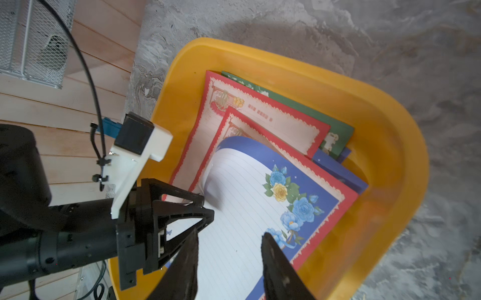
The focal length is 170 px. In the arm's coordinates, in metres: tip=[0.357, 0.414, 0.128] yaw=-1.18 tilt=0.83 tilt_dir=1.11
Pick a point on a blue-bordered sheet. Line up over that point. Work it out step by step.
Blue-bordered sheet: at (247, 197)
Where the gripper would land: (288, 210)
Offset right in the image ~ -0.051 m
Offset up in the image ~ 0.008 m
Image right, in the arm's axes = (cos(yaw), sin(yaw)) = (cos(-1.18), sin(-1.18)) = (0.381, -0.925)
Image up, in the arm's axes = (-sin(yaw), cos(yaw)) = (0.925, 0.381)
Move = offset right * image right + offset up * image up = -0.051 * (0.381, -0.925) + 0.008 * (0.925, 0.381) = (-0.012, 0.050) m
New position = tip + move = (0.357, 0.414) + (-0.012, 0.050) = (0.345, 0.464) m
Length of the move = sqrt((-0.012)**2 + 0.050**2) = 0.051 m
Already lined up (within 0.02 m)? 0.051 >= 0.02, so no
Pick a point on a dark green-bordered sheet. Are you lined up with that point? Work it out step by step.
Dark green-bordered sheet: at (338, 129)
Where the gripper would land: (288, 210)
Offset right in the image ~ 0.050 m
Offset up in the image ~ 0.076 m
Image right, in the arm's axes = (cos(yaw), sin(yaw)) = (cos(-1.18), sin(-1.18)) = (0.381, -0.925)
Image up, in the arm's axes = (-sin(yaw), cos(yaw)) = (0.925, 0.381)
Move = offset right * image right + offset up * image up = 0.050 * (0.381, -0.925) + 0.076 * (0.925, 0.381) = (0.089, -0.017) m
New position = tip + move = (0.357, 0.414) + (0.089, -0.017) = (0.446, 0.397) m
Length of the move = sqrt(0.089**2 + (-0.017)**2) = 0.091 m
Lined up (within 0.02 m)? 0.091 >= 0.02, so no
